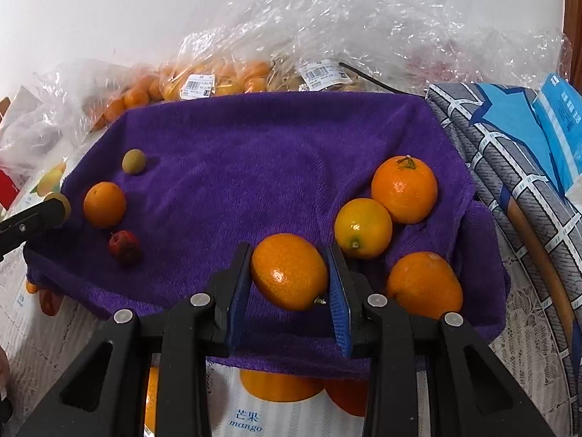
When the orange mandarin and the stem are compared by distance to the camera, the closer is the orange mandarin.
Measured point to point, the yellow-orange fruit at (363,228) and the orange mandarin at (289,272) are 49 millimeters apart.
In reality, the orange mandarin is 30 millimeters wide.
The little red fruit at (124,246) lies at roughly 145 millimeters from the camera.
